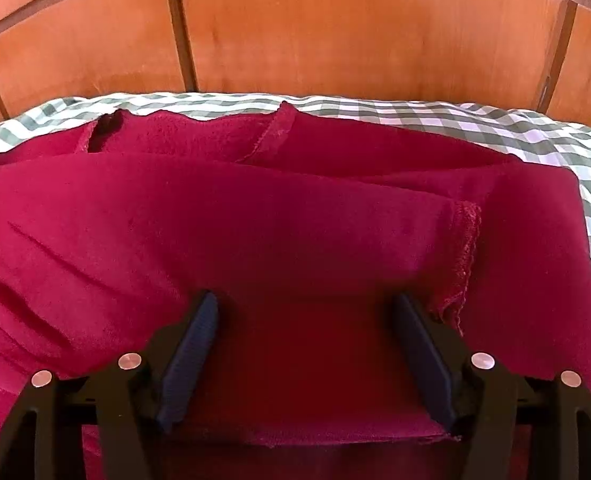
pixel (135,165) distance from viewpoint - 5.5in
point-to-point distance pixel (135,165)–pixel (371,368) - 5.2in
spatial distance pixel (131,70) to pixel (523,292) - 15.9in
measured distance pixel (539,100) to pixel (103,66) - 19.8in
pixel (131,70) camera range - 12.0in
lens-to-pixel (523,292) distance - 4.1in
